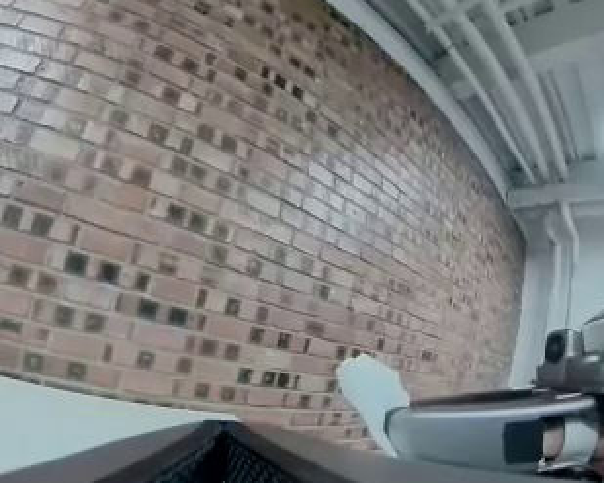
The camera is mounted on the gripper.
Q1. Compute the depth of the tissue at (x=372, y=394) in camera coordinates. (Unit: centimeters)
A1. Estimated at 14.7 cm.

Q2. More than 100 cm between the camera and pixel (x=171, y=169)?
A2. No

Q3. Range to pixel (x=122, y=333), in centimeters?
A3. Its depth is about 55.0 cm.

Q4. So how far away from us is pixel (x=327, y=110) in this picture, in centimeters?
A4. I'd estimate 104.2 cm.

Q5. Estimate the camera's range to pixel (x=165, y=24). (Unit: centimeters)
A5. I'd say 68.2 cm.

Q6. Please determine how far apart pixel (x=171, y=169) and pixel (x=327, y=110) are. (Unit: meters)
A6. I get 0.626 m.

